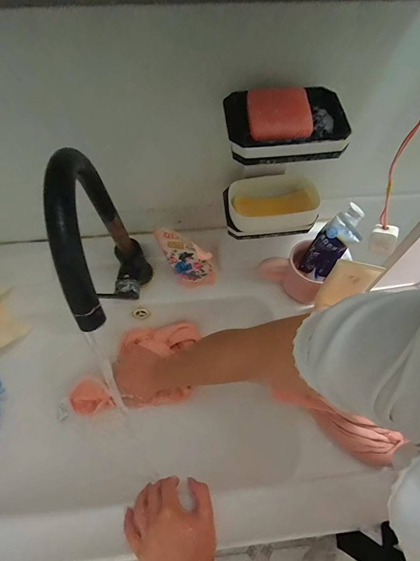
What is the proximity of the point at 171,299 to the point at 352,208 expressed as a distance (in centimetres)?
33.6

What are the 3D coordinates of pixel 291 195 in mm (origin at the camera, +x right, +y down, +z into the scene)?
(117, -121, 437)

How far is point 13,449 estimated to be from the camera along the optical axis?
18.21 inches

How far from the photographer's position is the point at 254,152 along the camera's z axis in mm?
322

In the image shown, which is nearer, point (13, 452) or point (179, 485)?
point (179, 485)

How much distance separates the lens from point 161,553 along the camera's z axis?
0.334 m

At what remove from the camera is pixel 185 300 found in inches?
22.17

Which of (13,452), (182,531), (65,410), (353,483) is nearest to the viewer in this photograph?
(182,531)

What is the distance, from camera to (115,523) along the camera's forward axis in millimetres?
386

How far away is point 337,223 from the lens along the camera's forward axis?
450 millimetres

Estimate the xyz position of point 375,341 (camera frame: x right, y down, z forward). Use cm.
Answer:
(10.5, 3.9, 19.4)

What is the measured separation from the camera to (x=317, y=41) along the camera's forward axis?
320 mm

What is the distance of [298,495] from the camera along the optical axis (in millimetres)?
401

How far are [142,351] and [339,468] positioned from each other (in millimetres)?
343

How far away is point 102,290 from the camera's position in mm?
610

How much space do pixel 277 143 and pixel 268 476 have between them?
16.60 inches

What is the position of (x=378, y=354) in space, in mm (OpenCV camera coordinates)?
(104, 46, 189)

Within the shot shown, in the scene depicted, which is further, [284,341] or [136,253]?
[136,253]

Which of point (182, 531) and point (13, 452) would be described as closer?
point (182, 531)

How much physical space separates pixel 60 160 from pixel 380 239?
437mm

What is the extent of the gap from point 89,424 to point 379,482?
0.437 meters

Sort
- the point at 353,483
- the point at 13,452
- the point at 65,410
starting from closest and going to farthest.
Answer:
the point at 353,483 → the point at 13,452 → the point at 65,410

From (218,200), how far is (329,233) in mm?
181
